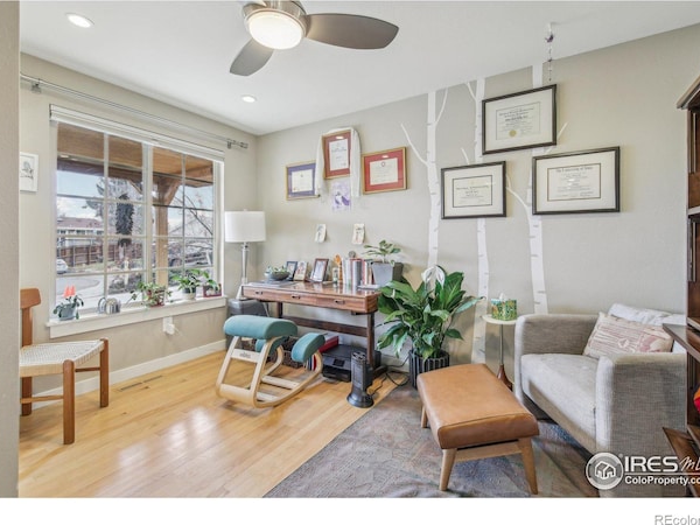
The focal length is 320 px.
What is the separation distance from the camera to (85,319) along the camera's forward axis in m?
2.52

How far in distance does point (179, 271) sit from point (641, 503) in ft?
11.6

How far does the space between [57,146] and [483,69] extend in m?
3.22

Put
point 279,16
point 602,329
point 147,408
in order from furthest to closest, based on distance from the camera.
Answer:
point 147,408, point 602,329, point 279,16

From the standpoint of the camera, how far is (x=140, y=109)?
111 inches

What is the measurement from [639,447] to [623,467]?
0.12 m

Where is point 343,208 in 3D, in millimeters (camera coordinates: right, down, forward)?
(-61, -544, 3242)

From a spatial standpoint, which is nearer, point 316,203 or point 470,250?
point 470,250

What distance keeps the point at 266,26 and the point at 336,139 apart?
176 cm

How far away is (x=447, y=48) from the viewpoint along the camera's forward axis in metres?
2.11

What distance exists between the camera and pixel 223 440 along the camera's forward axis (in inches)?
74.9

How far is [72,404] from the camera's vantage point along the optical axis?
75.5 inches

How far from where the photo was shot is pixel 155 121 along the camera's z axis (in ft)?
9.54

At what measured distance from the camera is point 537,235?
2.35 meters

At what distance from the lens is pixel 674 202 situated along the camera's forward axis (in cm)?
194

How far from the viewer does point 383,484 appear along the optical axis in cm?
152

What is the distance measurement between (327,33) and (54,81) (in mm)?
2116

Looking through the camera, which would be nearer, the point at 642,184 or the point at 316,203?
the point at 642,184

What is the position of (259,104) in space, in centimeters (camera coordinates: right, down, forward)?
(-82, -145, 297)

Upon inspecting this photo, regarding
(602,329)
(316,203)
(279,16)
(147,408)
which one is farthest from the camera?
(316,203)

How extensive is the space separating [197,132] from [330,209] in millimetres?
1501

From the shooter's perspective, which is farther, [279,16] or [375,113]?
[375,113]

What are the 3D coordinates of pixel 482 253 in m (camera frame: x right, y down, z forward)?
(1.06, -0.07, 2.57)
